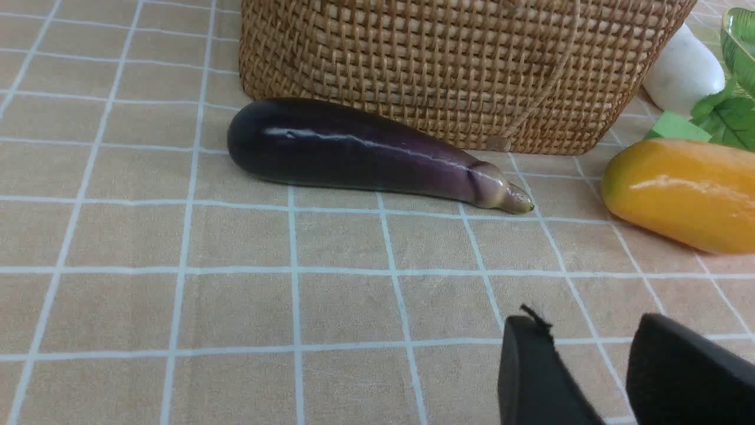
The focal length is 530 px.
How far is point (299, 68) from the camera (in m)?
0.286
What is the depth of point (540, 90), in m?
0.307
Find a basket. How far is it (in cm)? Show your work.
Location: (507, 75)
Edge pixels: (240, 77), (643, 77)
Size in pixels = 643 − 240 = 403 px
Physical size ≈ 23.9 cm
Distance = focal length × physical size / size in pixels = 530 × 23.9 / 403 = 31.4 cm
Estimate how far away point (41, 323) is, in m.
0.199
